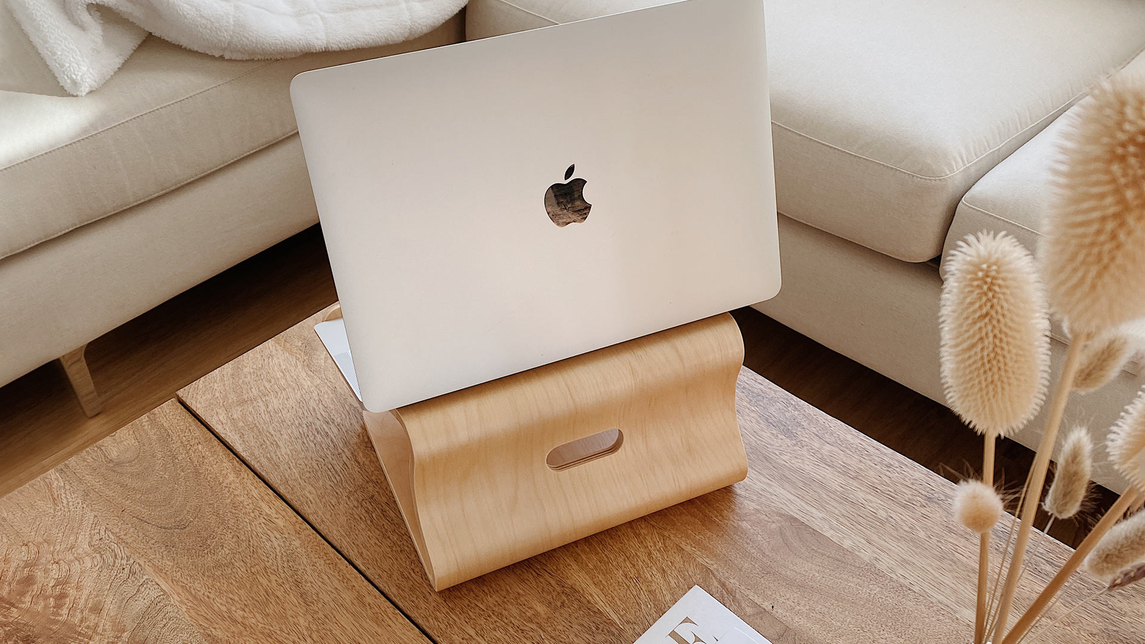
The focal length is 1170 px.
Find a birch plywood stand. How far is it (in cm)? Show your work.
Pixel: (565, 447)
Opposite edges: (400, 505), (733, 389)
Span in pixels = sqrt((733 - 400)^2 + (505 - 389)^2) = 353 px
Physical span ≈ 23.6 cm
Depth = focal length * physical span / span in pixels = 1170 * 23.6 / 353 = 78.2 cm
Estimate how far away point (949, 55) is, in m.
1.209
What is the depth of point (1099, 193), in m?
0.446
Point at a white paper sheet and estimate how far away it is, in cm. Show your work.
Pixel: (700, 624)
Opposite edges: (641, 635), (771, 643)
Span in pixels = sqrt((771 - 641)^2 + (643 - 635)^2) = 130 px
Physical span ≈ 8.1 cm
Depth = focal length * physical span / span in pixels = 1170 * 8.1 / 130 = 72.9 cm
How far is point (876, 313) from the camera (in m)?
1.214
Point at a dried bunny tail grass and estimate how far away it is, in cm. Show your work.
Pixel: (994, 334)
Opposite edges: (987, 233), (1001, 434)
Span in pixels = sqrt((1001 - 987)^2 + (434 - 233)^2) = 201 px
Physical span ≈ 8.7 cm
Depth = focal length * physical span / span in pixels = 1170 * 8.7 / 201 = 50.6 cm
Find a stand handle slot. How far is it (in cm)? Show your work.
Pixel: (585, 449)
Opposite edges: (545, 463), (623, 436)
Span in pixels = sqrt((623 - 545)^2 + (463 - 436)^2) = 83 px
Physical span ≈ 5.8 cm
Depth = focal length * physical span / span in pixels = 1170 * 5.8 / 83 = 81.8 cm
